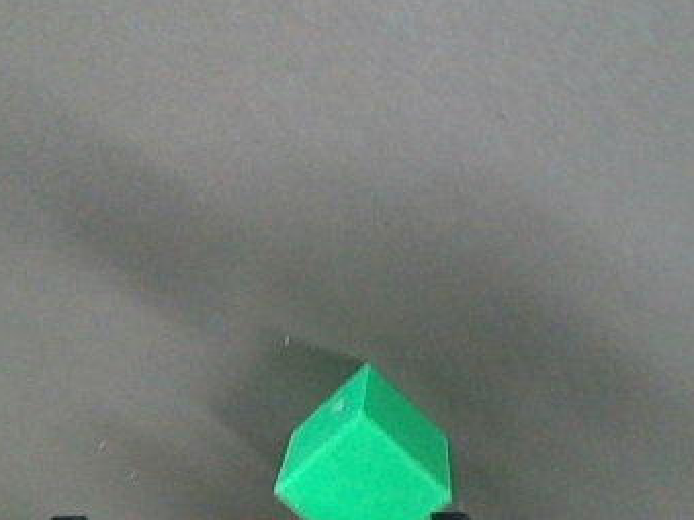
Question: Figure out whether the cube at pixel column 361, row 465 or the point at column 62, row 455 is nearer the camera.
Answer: cube at pixel column 361, row 465

